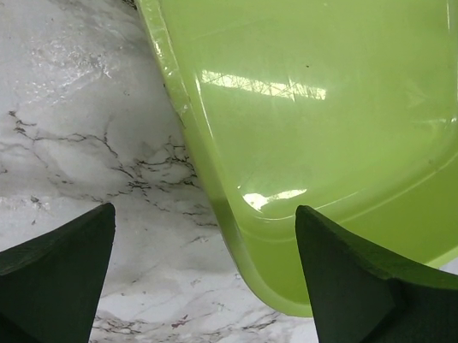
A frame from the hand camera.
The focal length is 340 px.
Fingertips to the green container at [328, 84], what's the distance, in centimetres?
It's 16.2 cm.
